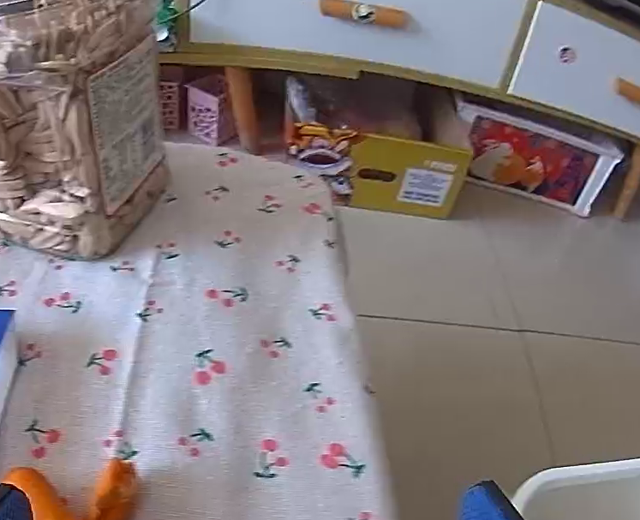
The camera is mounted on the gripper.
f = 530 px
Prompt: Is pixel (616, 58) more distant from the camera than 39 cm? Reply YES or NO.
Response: YES

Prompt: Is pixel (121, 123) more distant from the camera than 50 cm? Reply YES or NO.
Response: NO

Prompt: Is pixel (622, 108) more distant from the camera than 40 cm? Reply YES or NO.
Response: YES

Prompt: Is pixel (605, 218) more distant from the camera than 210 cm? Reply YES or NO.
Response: NO

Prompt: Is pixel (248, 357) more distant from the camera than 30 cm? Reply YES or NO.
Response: NO

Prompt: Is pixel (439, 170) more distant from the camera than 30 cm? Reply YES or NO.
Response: YES

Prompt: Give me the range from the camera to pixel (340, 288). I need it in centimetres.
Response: 27.0 cm from the camera.

